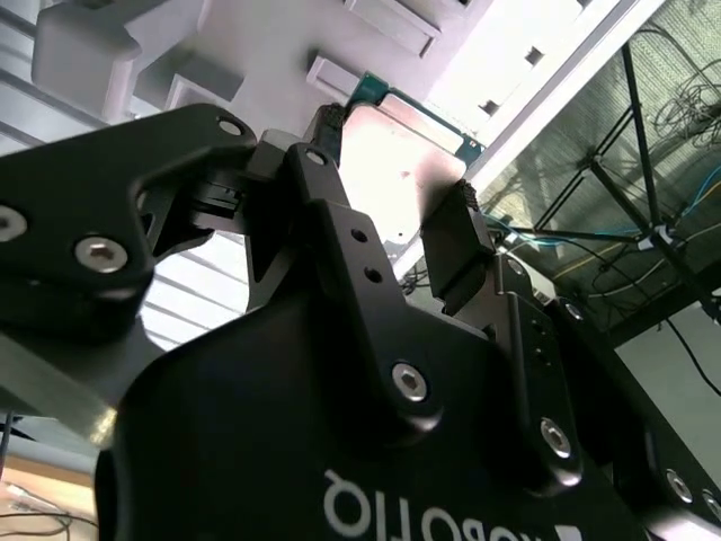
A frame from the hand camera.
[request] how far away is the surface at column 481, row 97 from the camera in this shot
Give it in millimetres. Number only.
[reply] 299
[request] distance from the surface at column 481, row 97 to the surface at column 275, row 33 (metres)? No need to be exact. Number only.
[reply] 0.14
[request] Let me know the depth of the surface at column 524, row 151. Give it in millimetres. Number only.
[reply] 1220
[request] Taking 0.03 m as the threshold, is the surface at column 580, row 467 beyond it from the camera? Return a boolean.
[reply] true
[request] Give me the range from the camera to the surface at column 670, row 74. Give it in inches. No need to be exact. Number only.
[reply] 43
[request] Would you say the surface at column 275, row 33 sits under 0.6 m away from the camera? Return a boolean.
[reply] true
